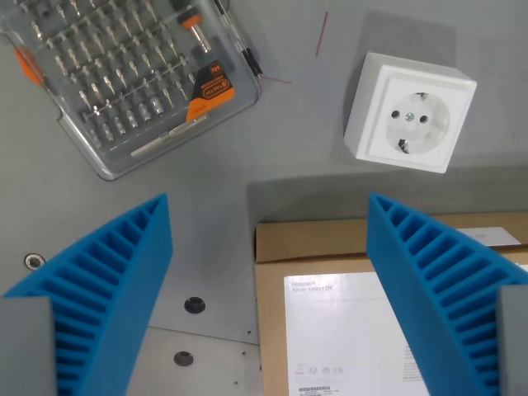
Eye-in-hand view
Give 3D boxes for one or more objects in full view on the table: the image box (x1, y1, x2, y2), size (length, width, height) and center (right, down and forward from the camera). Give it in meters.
white power socket: [345, 53, 477, 173]; [0.063, 0.062, 0.051]; [0.093, -0.060, 0.337] m

